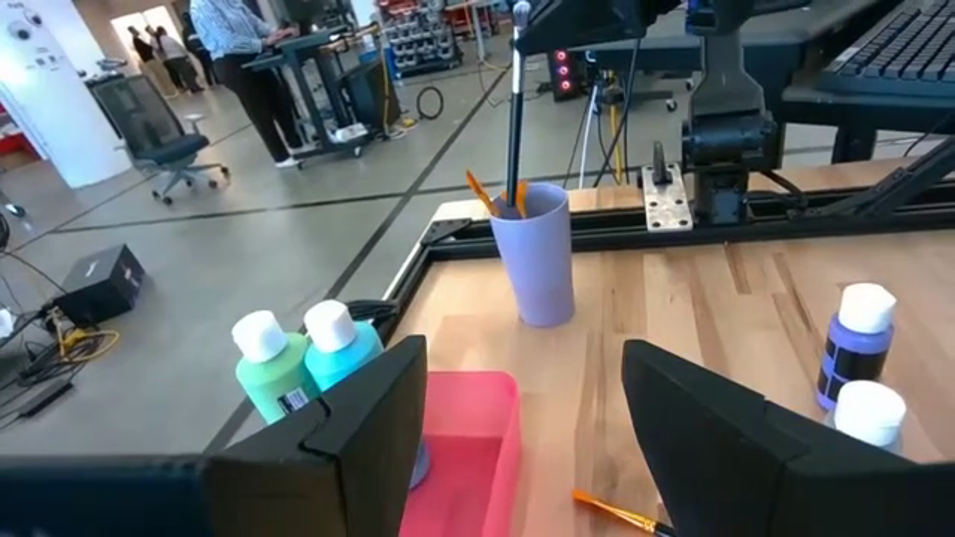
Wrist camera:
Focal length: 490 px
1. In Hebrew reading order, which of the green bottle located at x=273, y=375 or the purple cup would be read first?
the purple cup
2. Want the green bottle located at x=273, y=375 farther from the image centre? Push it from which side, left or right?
right
